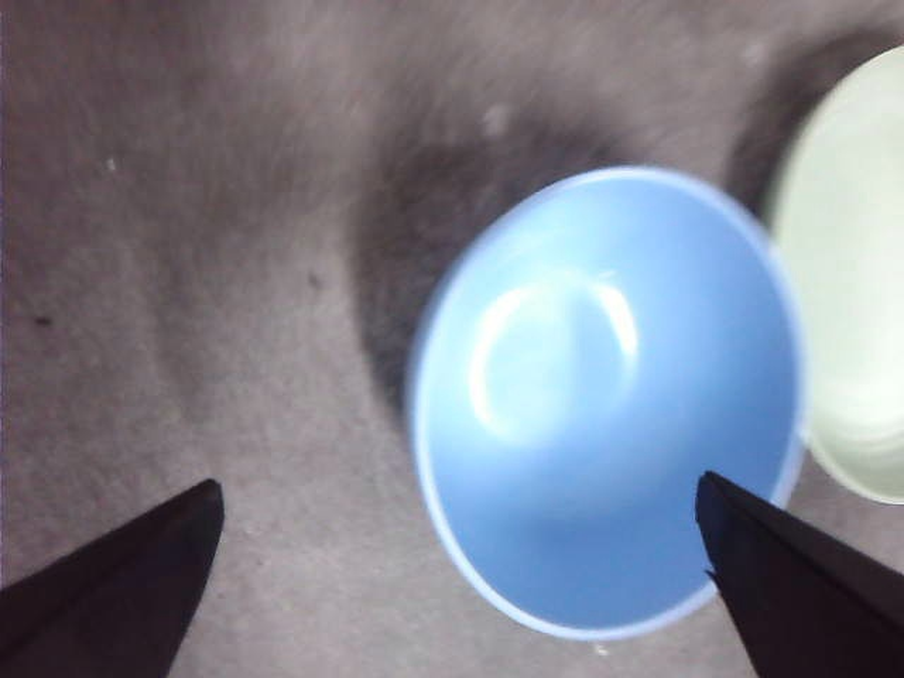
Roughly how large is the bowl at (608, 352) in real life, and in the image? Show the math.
Physical span ≈ 13.9 cm
Opposite edges: (558, 182), (658, 626)
Apparent span = √((658 - 558)² + (626 - 182)²) = 455 px
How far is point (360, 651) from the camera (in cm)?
22.1
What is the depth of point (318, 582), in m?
0.213
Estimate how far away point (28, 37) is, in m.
0.171
